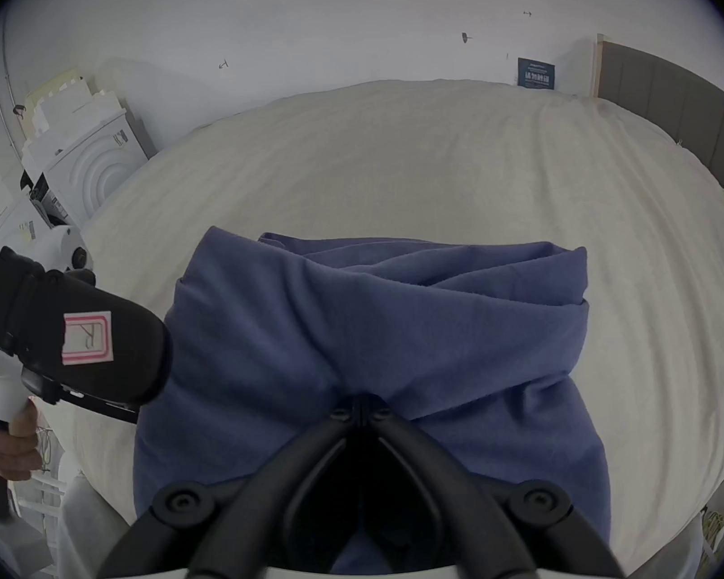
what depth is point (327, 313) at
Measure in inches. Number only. 4.8
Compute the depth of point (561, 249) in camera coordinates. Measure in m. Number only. 0.132
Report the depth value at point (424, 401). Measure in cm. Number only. 10.4
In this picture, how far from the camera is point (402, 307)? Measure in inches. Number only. 4.5
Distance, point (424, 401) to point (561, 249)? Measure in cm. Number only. 13.0
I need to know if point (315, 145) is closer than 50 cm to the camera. yep
